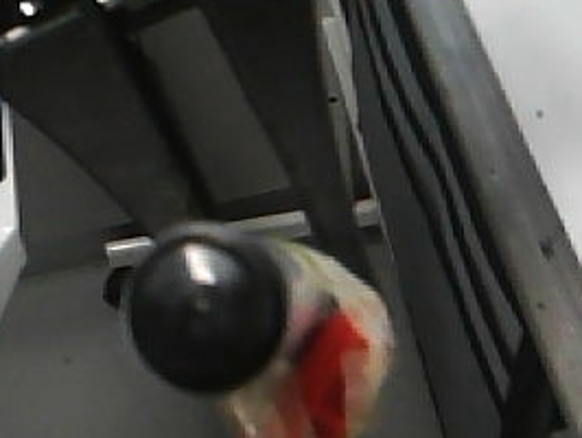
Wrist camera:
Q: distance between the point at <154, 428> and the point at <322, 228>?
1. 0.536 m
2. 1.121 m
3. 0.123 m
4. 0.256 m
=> 2
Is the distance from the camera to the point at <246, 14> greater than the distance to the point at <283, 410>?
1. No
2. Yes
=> 2
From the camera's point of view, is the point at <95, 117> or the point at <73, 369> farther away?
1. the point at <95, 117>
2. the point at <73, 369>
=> 2
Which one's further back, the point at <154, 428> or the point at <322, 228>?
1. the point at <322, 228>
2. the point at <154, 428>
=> 2
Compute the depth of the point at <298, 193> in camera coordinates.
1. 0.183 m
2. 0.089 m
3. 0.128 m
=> 1
